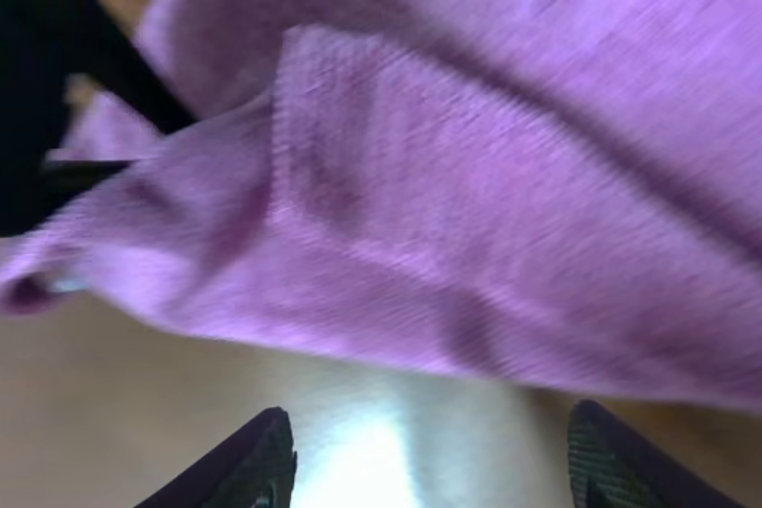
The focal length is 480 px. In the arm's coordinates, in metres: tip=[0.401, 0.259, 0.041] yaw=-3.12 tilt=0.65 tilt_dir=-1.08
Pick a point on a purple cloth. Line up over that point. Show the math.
Purple cloth: at (538, 192)
Spot straight below the gripper: (476, 407)
Gap right in the picture ≈ 0.020 m
Gap up in the picture ≈ 0.061 m
Picture right, in the arm's axes = (cos(yaw), sin(yaw)) = (cos(-3.12), sin(-3.12)) = (-1.000, -0.022)
Picture up, in the arm's axes = (-sin(yaw), cos(yaw)) = (0.022, -1.000)
Move = gap right * picture right + gap up * picture up = 0.020 * (-1.000, -0.022) + 0.061 * (0.022, -1.000) = (-0.019, -0.061) m
Target = tip + move = (0.401, 0.259) + (-0.019, -0.061) = (0.382, 0.198) m
Length of the move = sqrt((-0.019)^2 + (-0.061)^2) = 0.064 m
Already lined up (within 0.02 m)? 0.064 >= 0.02, so no
